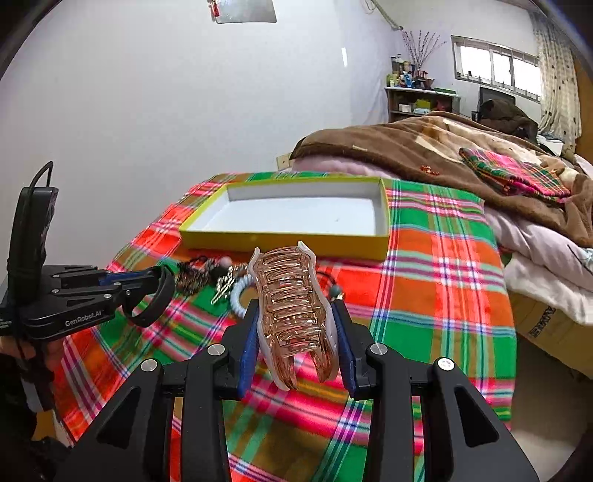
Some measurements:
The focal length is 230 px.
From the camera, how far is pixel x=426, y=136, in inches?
~24.3 inches.

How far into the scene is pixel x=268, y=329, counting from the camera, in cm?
~9.8 centimetres.

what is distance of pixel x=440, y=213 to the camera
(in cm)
~28.4 centimetres.

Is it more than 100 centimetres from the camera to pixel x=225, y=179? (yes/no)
No.

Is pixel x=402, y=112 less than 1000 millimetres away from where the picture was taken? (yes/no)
No.

